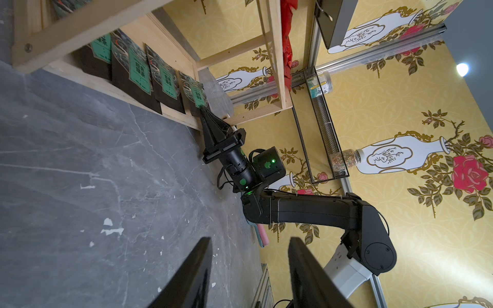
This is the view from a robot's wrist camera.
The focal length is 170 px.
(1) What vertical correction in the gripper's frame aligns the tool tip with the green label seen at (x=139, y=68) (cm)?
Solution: Shift 7.4 centimetres up.
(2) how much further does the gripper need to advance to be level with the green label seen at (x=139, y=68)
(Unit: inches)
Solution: Still 7.6 inches.
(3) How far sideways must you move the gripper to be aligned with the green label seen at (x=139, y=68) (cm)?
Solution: My estimate is 14.7 centimetres left.
